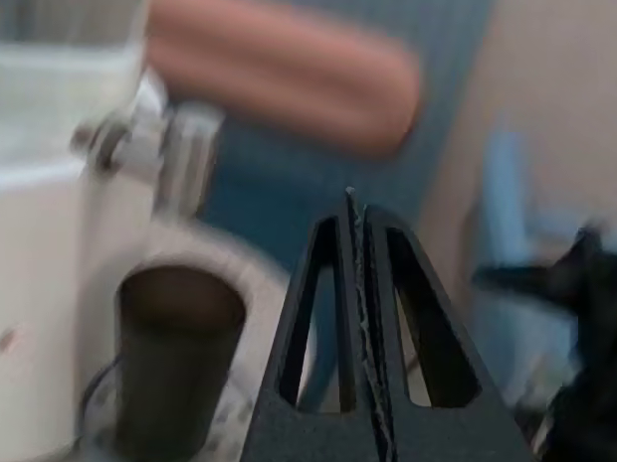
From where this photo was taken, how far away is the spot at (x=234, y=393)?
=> 18.7 in.
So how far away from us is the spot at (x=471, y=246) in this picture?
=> 40.1 in.
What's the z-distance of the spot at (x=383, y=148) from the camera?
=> 50.9 in.
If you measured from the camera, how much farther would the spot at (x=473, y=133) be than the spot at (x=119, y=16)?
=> 36.9 in.
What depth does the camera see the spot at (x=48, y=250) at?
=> 13.1 in.
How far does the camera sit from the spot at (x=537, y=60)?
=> 45.9 in.
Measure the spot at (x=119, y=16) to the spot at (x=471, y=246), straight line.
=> 30.8 in.
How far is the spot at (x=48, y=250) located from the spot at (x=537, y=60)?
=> 41.0 in.
